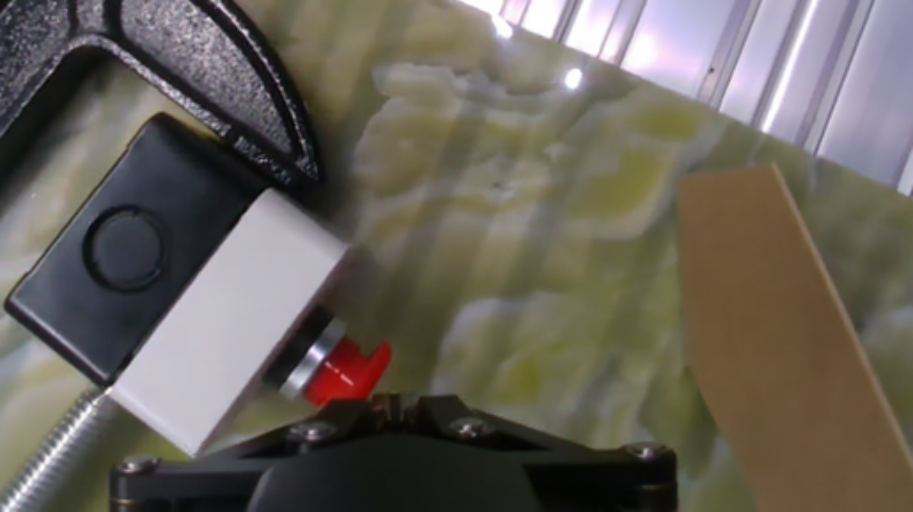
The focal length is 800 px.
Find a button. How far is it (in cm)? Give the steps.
Position in the image: (126, 236)
Edges: (124, 209), (124, 289)
Size in the image = 289 − 209 = 80 px
Real size ≈ 2.2 cm
Depth = focal length × real size / size in the image = 800 × 2.2 / 80 = 22.0 cm
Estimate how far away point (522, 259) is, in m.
0.294
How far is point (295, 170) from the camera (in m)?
0.272
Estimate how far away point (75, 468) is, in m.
0.274
